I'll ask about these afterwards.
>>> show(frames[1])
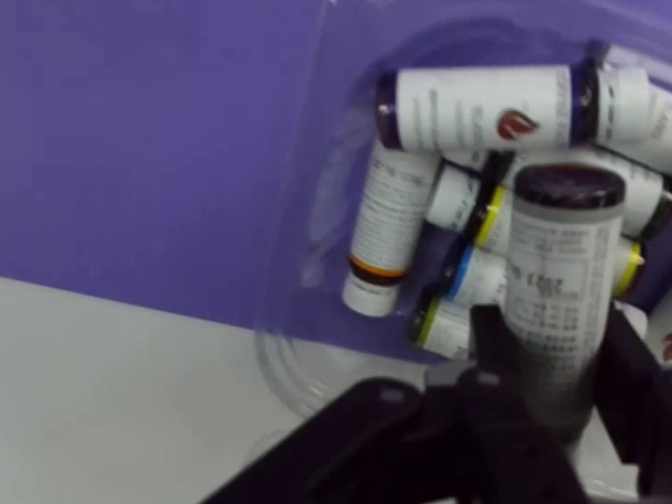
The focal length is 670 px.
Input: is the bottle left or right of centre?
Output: right
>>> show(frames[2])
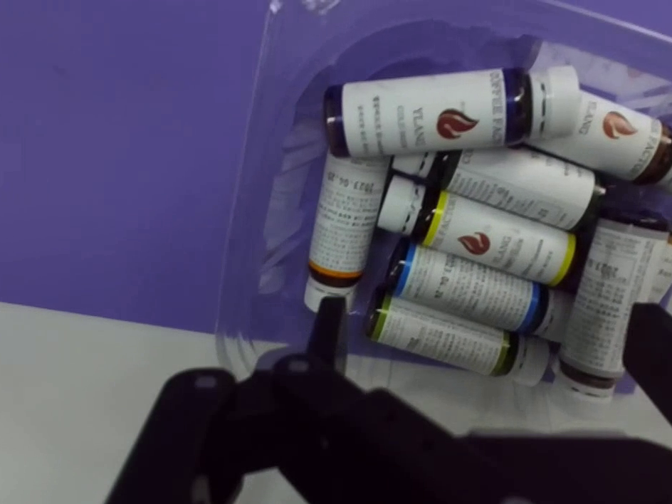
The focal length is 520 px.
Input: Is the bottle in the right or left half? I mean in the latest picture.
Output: right
